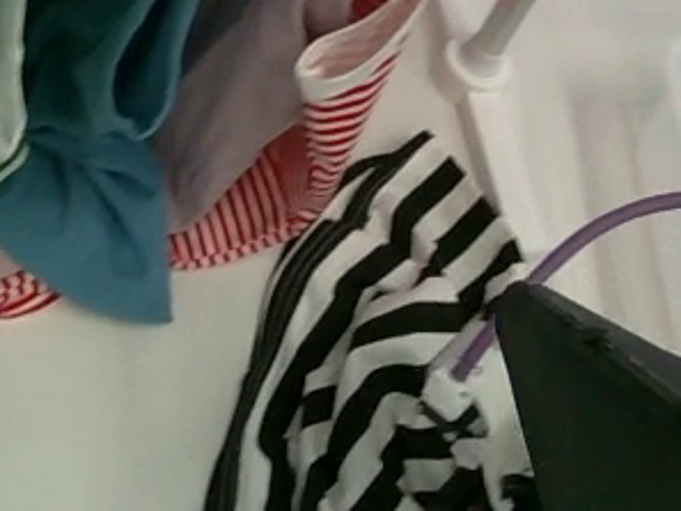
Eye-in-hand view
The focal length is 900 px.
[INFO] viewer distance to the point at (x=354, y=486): 50.4 centimeters
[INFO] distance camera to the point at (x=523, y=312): 15.1 centimeters
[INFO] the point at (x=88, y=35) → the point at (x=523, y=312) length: 37.2 centimeters
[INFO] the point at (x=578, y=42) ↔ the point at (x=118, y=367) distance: 49.5 centimeters
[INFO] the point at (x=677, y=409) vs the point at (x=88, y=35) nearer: the point at (x=677, y=409)
